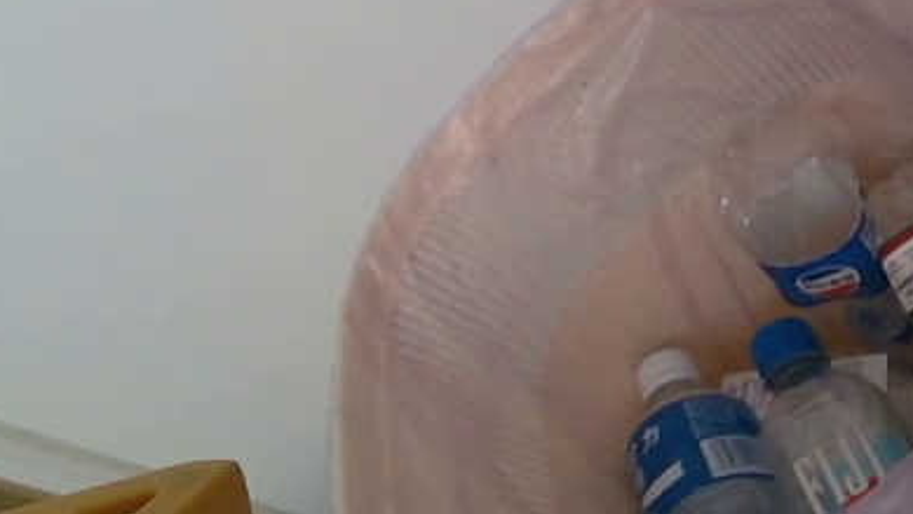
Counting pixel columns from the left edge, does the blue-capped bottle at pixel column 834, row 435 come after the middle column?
yes
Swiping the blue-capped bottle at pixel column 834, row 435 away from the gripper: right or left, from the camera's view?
right
